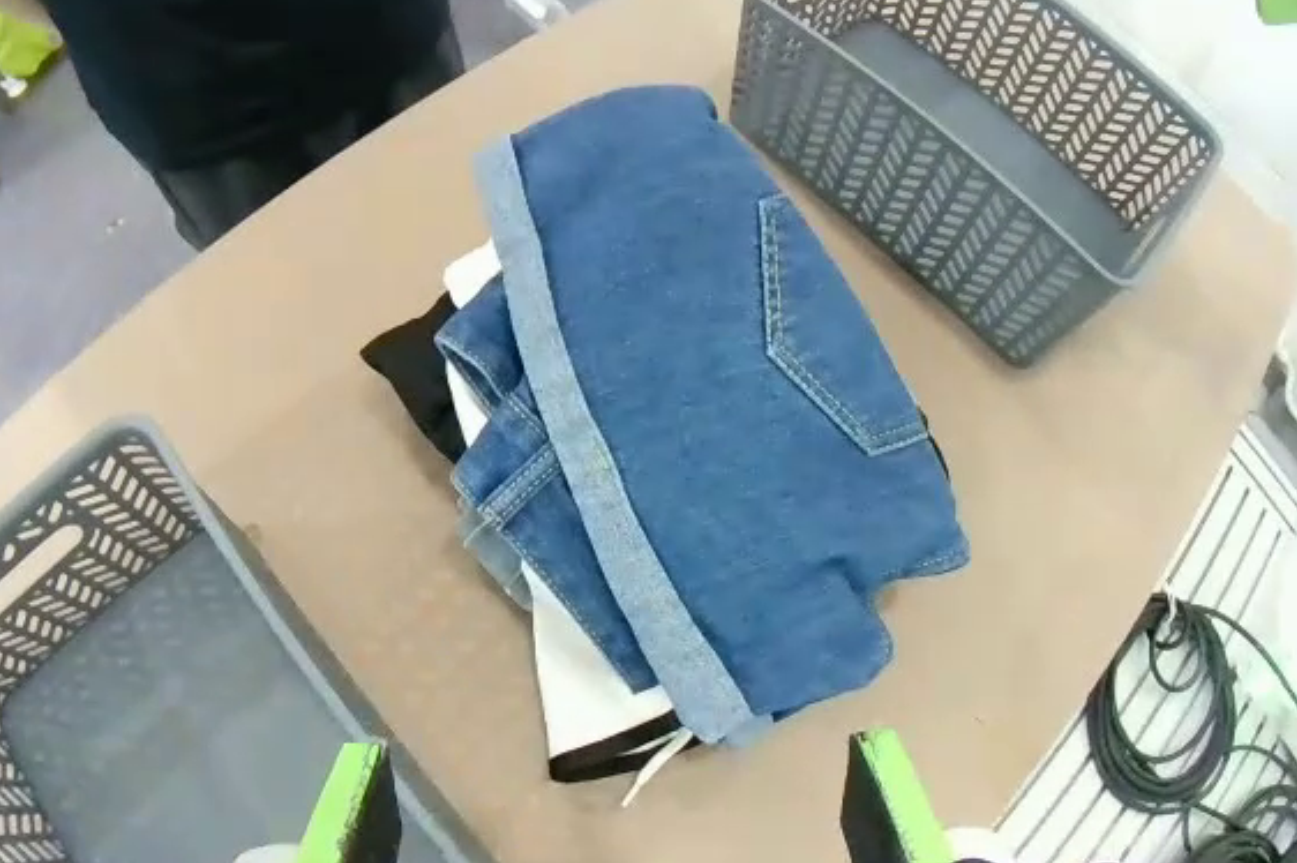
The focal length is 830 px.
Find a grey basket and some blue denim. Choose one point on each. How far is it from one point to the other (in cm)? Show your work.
Grey basket: pixel (949, 104), depth ≈ 56.8 cm
Blue denim: pixel (702, 455), depth ≈ 34.3 cm
Difference across the image ≈ 37.1 cm
Depth difference = 56.8 − 34.3 = 22.5 cm
Distance = √(difference across the image² + depth difference²) = √(37.1² + 22.5²) = 43.4 cm
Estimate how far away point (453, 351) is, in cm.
34.8
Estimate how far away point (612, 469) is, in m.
0.335
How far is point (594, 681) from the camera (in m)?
0.391
